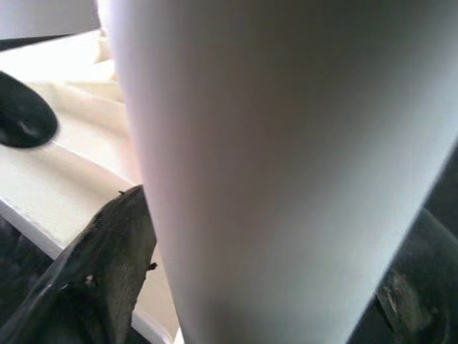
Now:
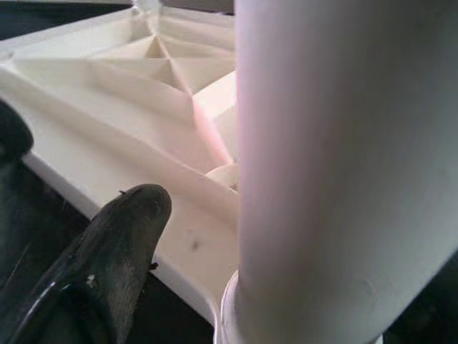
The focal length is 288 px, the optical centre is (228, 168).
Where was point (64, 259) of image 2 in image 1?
on the gripper
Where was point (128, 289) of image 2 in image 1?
on the gripper
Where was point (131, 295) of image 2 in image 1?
on the gripper
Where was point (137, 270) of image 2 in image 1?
on the gripper
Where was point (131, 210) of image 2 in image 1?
on the gripper
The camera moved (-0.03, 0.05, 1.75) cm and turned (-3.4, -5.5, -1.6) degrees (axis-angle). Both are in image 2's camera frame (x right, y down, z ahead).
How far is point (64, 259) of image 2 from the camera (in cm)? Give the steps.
Match in image 1: it moves with the camera, so can't triangulate
Estimated depth ≈ 6.0 cm
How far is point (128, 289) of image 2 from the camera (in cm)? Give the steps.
Match in image 1: it moves with the camera, so can't triangulate
Estimated depth ≈ 6.5 cm
